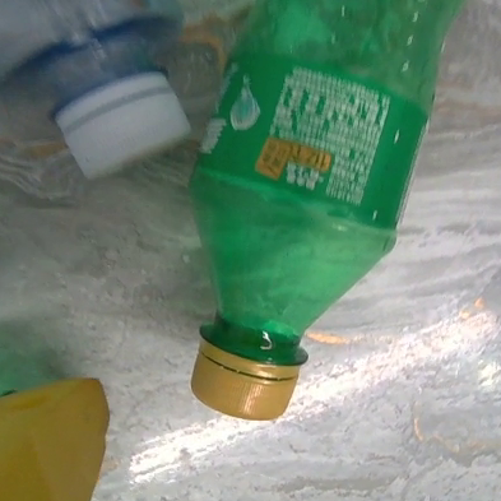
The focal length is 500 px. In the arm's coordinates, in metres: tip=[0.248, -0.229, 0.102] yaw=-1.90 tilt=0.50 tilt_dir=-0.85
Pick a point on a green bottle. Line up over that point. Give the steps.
Green bottle: at (329, 154)
Where the gripper would land: (273, 343)
Offset right in the image: about 0.009 m
Offset up in the image: about 0.050 m
Image right, in the arm's axes = (cos(yaw), sin(yaw)) = (cos(-1.90), sin(-1.90)) = (-0.323, -0.946)
Image up, in the arm's axes = (-sin(yaw), cos(yaw)) = (0.946, -0.323)
Move = offset right * image right + offset up * image up = 0.009 * (-0.323, -0.946) + 0.050 * (0.946, -0.323) = (0.044, -0.025) m
Target = tip + move = (0.248, -0.229) + (0.044, -0.025) = (0.292, -0.254) m
Length of the move = sqrt(0.044^2 + (-0.025)^2) = 0.051 m
Lined up before moving (within 0.02 m)? 0.051 >= 0.02, so no
